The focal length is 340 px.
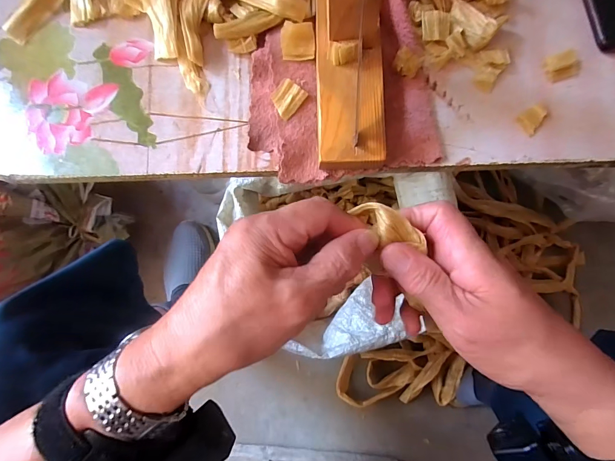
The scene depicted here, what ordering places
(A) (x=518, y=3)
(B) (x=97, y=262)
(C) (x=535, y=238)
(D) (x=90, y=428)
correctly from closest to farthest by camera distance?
(D) (x=90, y=428) < (A) (x=518, y=3) < (B) (x=97, y=262) < (C) (x=535, y=238)

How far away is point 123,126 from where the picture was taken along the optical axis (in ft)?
0.877

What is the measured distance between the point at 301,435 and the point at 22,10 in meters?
0.725

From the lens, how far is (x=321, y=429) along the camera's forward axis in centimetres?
66.6

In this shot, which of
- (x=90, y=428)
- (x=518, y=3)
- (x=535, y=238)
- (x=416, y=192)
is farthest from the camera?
(x=535, y=238)

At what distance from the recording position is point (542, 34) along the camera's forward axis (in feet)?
0.888

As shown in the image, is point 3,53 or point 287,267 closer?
point 287,267

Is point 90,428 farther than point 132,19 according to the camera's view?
No

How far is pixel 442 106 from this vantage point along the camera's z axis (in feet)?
0.863

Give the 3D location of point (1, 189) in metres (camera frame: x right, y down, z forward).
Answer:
(-0.454, -0.061, 0.512)

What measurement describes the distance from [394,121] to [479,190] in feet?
1.800

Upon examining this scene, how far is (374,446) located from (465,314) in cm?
58.7

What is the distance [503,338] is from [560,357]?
0.101ft

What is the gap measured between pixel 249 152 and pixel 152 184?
557 mm

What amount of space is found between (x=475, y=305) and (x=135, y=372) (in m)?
0.184

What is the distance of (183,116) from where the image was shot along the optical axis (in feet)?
0.880

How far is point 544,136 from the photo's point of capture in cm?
25.7

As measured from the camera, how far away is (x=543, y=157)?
0.837 ft

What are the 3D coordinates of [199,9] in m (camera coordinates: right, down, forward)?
(-0.081, -0.166, 0.259)

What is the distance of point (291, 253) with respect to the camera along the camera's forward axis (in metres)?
0.190

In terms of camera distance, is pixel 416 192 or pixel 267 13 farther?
pixel 416 192

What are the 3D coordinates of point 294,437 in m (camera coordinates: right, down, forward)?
(-0.025, 0.398, 0.662)

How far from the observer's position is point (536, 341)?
0.603ft
